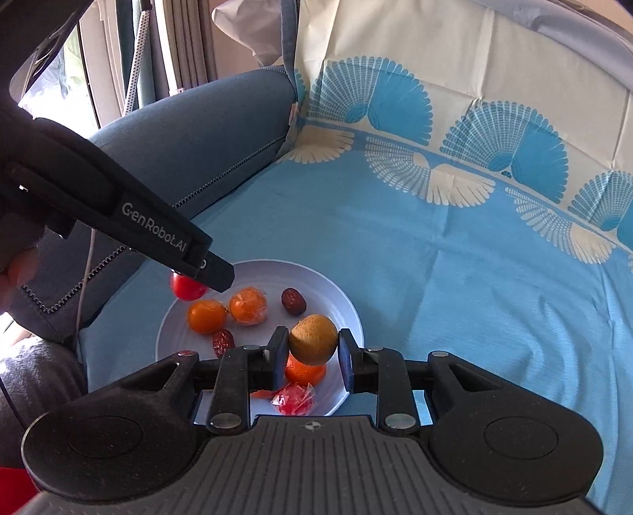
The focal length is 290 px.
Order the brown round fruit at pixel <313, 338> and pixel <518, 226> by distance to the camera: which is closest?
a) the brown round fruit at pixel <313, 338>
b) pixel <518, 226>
a)
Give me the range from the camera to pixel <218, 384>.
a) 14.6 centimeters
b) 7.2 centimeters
b)
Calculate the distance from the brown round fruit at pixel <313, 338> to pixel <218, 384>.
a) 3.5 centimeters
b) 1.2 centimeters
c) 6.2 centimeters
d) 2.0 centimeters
c)
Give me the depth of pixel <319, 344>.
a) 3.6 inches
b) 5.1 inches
b)
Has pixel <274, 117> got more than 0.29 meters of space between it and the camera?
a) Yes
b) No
a)
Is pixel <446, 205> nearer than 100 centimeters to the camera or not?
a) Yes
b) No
a)
